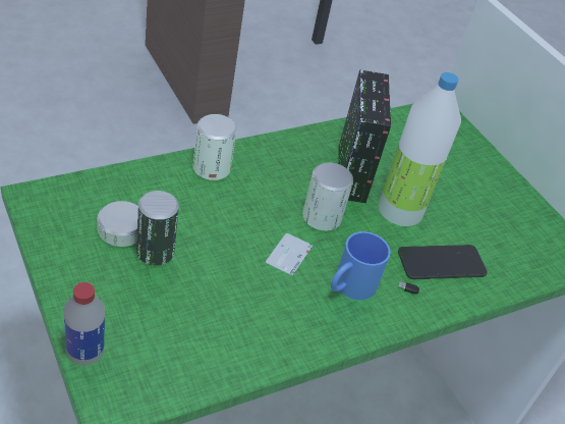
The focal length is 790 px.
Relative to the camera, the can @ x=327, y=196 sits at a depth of 1.4 meters.
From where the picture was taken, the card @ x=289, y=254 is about 1.4 meters away.
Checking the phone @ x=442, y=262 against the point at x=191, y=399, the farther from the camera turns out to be the phone @ x=442, y=262.
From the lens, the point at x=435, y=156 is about 1.4 meters away.
